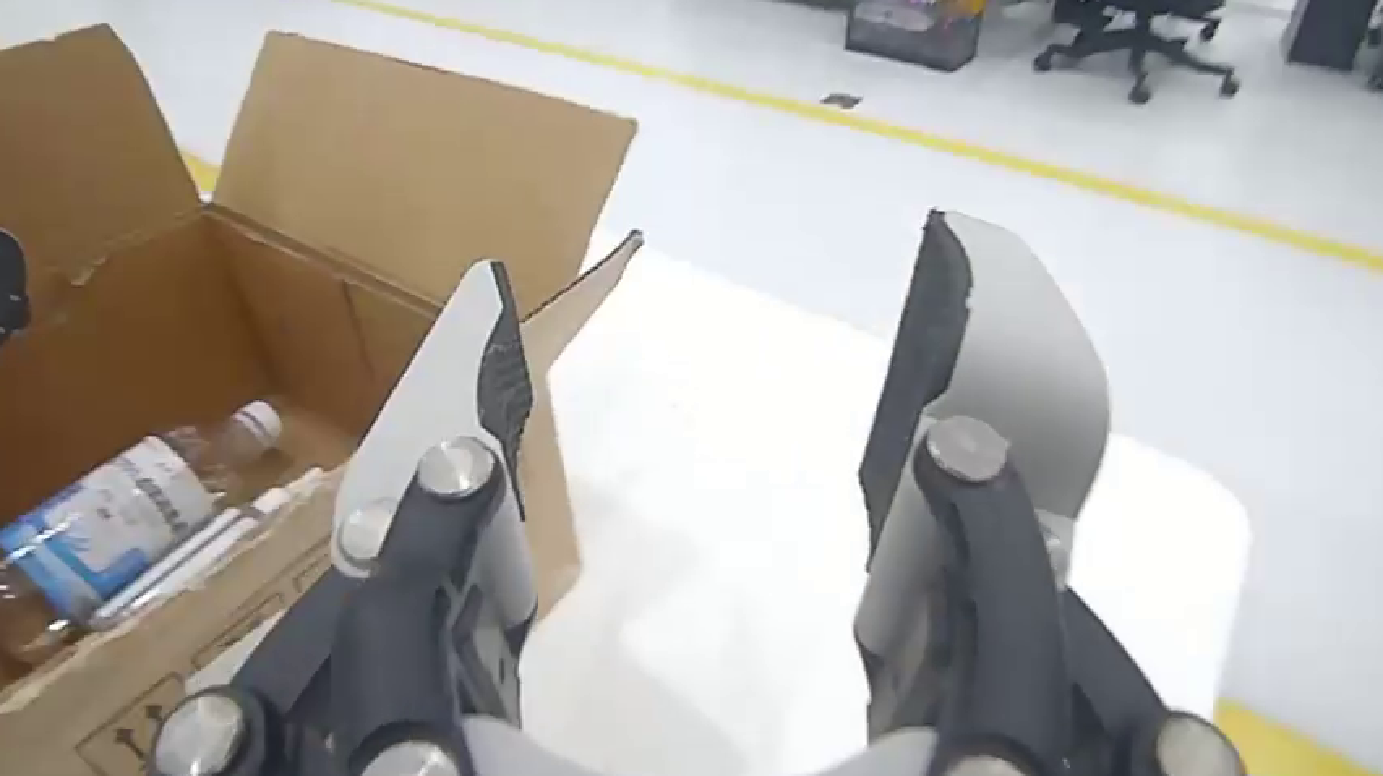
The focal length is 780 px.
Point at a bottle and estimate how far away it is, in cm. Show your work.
Location: (36, 584)
Edges: (90, 473), (158, 557)
Span in pixels = sqrt((158 - 90)^2 + (557 - 473)^2) = 108 px
Physical span: about 5.8 cm
Distance = focal length * physical span / span in pixels = 780 * 5.8 / 108 = 41.9 cm
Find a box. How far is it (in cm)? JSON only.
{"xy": [331, 281], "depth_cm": 46.0}
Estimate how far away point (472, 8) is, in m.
3.52
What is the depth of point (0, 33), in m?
3.26
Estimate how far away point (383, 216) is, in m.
0.45
